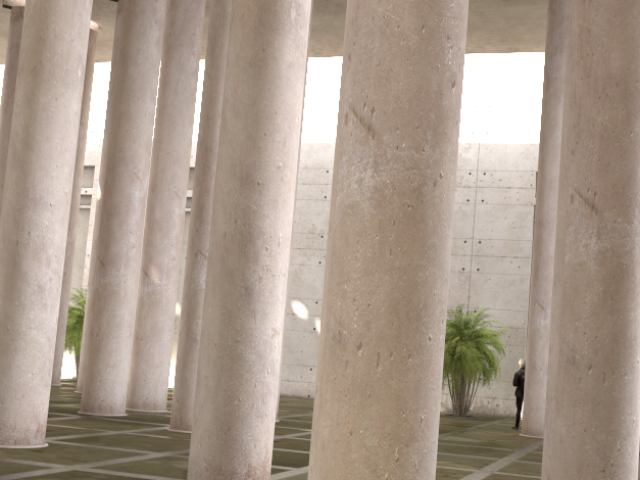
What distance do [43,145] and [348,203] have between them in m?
7.03

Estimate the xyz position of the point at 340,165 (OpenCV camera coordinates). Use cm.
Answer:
(13, -46, 570)

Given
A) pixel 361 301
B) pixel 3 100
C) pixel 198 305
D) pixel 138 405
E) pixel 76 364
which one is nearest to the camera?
pixel 361 301

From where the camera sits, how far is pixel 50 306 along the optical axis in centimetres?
1149

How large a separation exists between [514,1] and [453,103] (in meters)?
18.0

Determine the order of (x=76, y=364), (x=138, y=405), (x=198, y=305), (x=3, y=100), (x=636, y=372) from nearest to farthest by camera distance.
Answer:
(x=636, y=372), (x=198, y=305), (x=138, y=405), (x=3, y=100), (x=76, y=364)

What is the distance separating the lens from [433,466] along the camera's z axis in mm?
5472

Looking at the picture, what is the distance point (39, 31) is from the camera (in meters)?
11.7

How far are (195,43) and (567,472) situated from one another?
1454 centimetres

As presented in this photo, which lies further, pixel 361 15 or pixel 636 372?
pixel 636 372

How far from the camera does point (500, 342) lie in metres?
25.2

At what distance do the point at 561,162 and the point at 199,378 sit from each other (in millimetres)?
3967

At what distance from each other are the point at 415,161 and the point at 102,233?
12.7m

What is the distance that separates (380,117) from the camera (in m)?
5.54

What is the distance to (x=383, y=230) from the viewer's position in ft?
17.8

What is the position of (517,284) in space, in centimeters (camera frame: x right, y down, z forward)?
(586, 132, 2656)

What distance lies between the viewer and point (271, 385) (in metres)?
8.79

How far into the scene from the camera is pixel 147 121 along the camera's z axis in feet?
57.8

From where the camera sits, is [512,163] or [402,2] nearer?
[402,2]

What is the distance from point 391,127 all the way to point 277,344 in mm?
3869

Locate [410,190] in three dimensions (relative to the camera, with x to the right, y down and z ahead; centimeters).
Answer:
(55, -30, 546)

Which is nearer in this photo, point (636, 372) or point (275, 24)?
point (636, 372)

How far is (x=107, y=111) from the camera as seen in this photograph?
2429 cm
